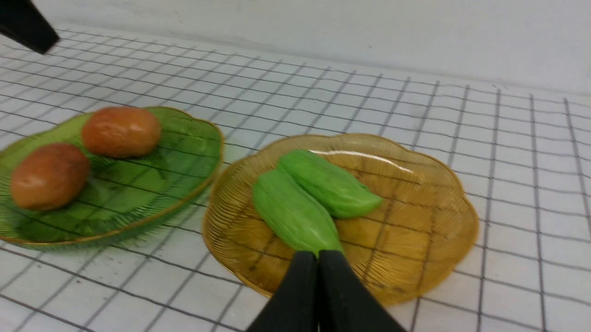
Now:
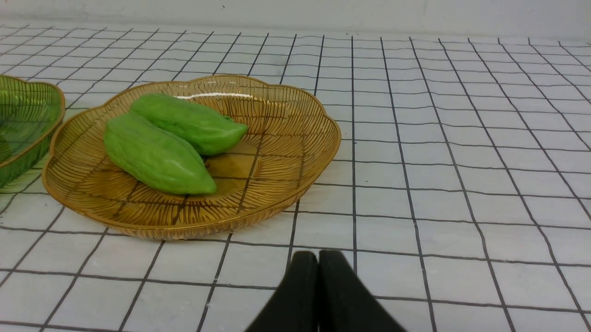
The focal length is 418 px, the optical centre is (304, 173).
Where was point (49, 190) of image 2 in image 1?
[207, 239]
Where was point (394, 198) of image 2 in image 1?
[524, 301]
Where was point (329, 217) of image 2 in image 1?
[452, 313]
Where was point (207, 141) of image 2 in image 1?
[342, 207]
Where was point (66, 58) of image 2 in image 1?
[224, 87]
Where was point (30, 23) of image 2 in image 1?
[196, 45]
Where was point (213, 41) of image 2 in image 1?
[354, 81]
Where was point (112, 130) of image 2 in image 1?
[262, 185]
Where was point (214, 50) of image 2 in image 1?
[355, 93]
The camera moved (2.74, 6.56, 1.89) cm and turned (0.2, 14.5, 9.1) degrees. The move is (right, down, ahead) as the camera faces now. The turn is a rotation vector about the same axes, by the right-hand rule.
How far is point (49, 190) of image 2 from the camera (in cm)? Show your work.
Same point in image 1: (207, 239)
Lens distortion: small
With the camera's turn undone = (207, 239) rotated by (-0.2, -14.5, -9.1) degrees = (100, 272)
Disparity in y = 272 − 190 = 82 px
Pixels from centre = 272 − 173 = 99 px
Depth = (focal length × move down − pixels from centre × move ahead) / disparity = (418 × 6.56 − 99 × 1.89) / 82 = (2742.08 − 187.11) / 82 = 2554.97 / 82 = 31.2 cm
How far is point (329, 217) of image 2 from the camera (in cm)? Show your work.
Same point in image 1: (452, 313)
Lens distortion: small
With the camera's turn undone = (452, 313) rotated by (-0.2, -14.5, -9.1) degrees = (360, 291)
Disparity in y = 291 − 217 = 74 px
Pixels from centre = 291 − 173 = 118 px
Depth = (focal length × move down − pixels from centre × move ahead) / disparity = (418 × 6.56 − 118 × 1.89) / 74 = (2742.08 − 223.02) / 74 = 2519.06 / 74 = 34.0 cm
